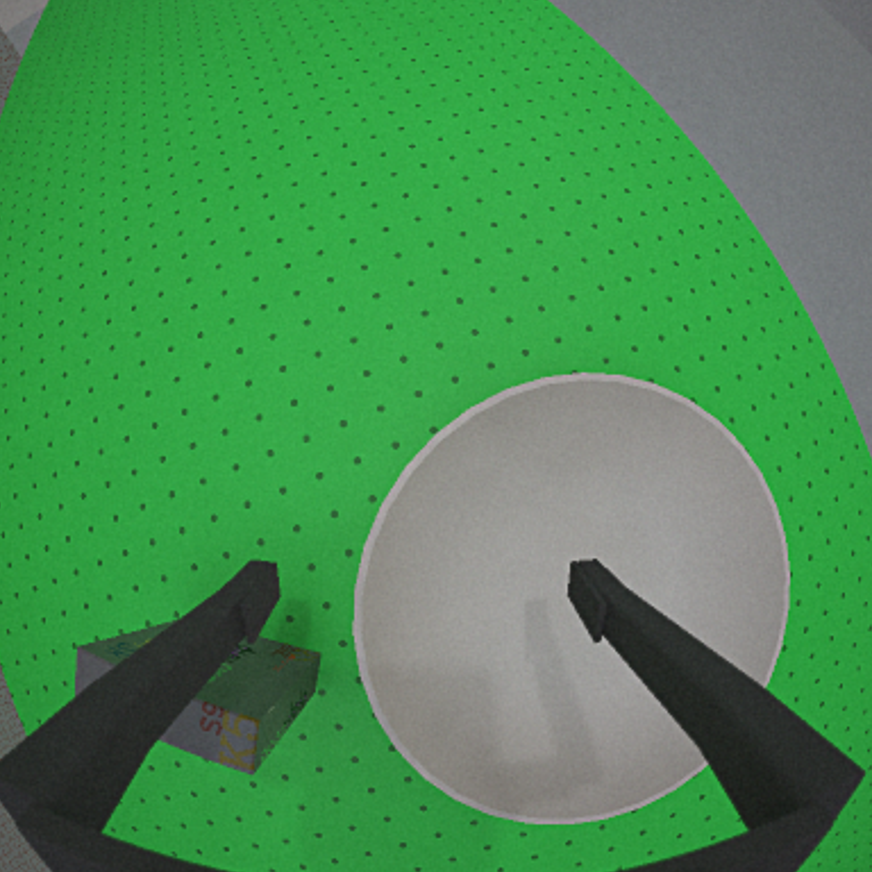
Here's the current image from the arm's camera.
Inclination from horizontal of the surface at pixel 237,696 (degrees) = 90
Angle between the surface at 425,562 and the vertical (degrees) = 47
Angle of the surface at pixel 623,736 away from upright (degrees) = 45
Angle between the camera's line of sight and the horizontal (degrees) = 78
